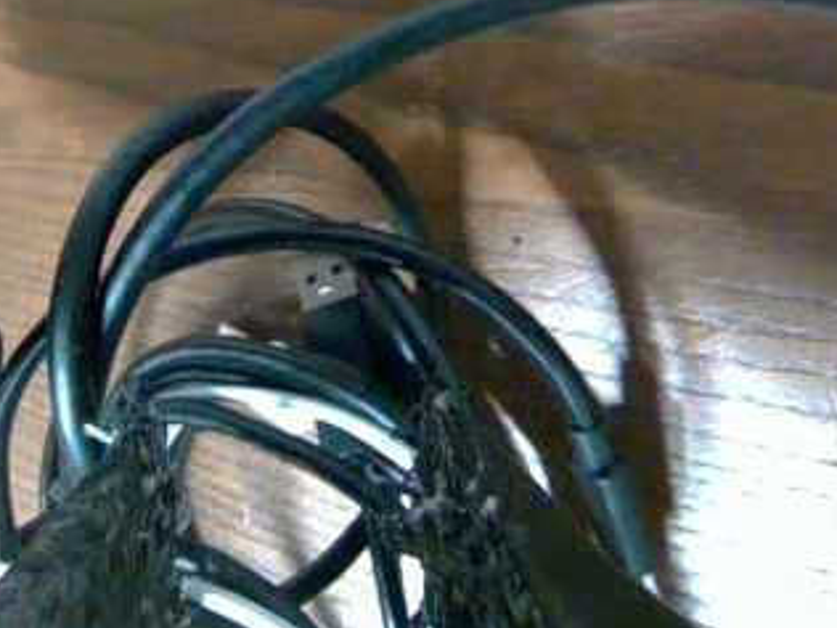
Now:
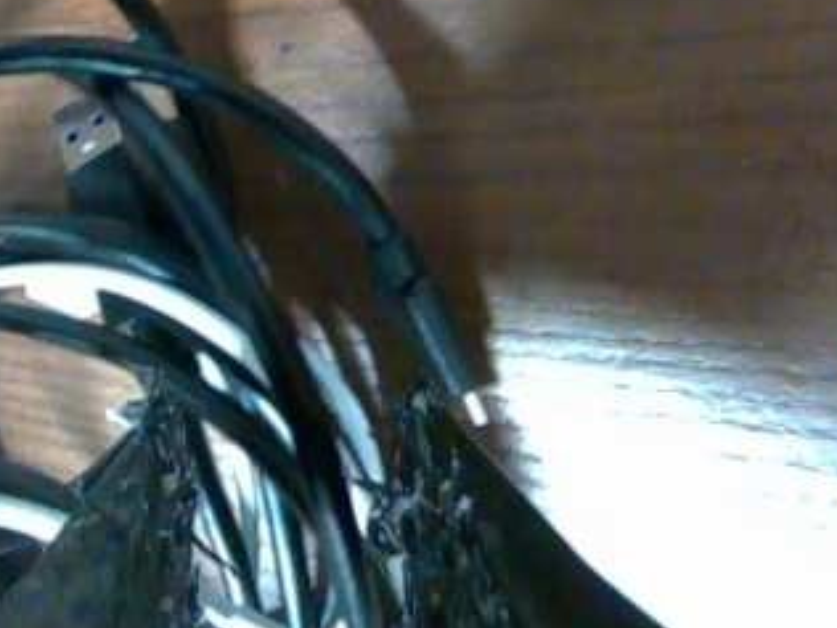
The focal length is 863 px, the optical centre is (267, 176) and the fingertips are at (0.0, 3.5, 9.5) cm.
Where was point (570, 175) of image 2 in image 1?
[772, 405]
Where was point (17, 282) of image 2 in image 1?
[251, 399]
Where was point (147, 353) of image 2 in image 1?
[354, 477]
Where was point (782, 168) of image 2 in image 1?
out of view
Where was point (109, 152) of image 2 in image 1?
[345, 301]
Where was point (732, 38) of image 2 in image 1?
out of view
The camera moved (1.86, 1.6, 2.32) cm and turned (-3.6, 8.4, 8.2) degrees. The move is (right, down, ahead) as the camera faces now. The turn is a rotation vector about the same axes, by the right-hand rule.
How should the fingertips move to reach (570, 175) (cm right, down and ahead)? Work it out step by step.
Match in image 1: (772, 405)
Lens distortion: small
Corrected for the turn = (772, 405) rotated by (3.6, -8.4, -8.2) degrees = (631, 275)
Parallax in y = 275 - 175 = 100 px
Pixels from centre = 275 - 176 = 99 px
Depth = (focal length * move down - pixels from centre * move ahead) / parallax = (863 * 1.6 - 99 * 2.32) / 100 = (1380.8 - 229.68) / 100 = 1151.12 / 100 = 11.5 cm
Right of the camera = (x - centre x) * depth / focal length = (570 - 267) * 11.5 / 863 = 4.0 cm
Down from the camera = (y - centre y) * depth / focal length = (175 - 176) * 11.5 / 863 = 0.0 cm
From the fingertips = (right, down, depth) - fingertips = (4.0, 0.0, 11.5) - (0.0, 3.5, 9.5) = (4.0, -3.5, 2.0) cm
Between the fingers? no
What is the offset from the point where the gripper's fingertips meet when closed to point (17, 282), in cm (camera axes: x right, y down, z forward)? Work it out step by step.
Match in image 1: (251, 399)
Lens distortion: small
Corrected for the turn = (251, 399) rotated by (3.6, -8.4, -8.2) degrees = (153, 353)
Parallax in x = 153 - 17 = 136 px
Pixels from centre = 153 - 267 = -114 px
Depth = (focal length * move right - pixels from centre * move ahead) / parallax = (863 * 1.86 - (-114) * 2.32) / 136 = (1605.18 - (-264.48)) / 136 = 1869.66 / 136 = 13.7 cm
Right of the camera = (x - centre x) * depth / focal length = (17 - 267) * 13.7 / 863 = -4.0 cm
Down from the camera = (y - centre y) * depth / focal length = (282 - 176) * 13.7 / 863 = 1.7 cm
From the fingertips = (right, down, depth) - fingertips = (-4.0, 1.7, 13.7) - (0.0, 3.5, 9.5) = (-4.0, -1.8, 4.2) cm
Between the fingers? no
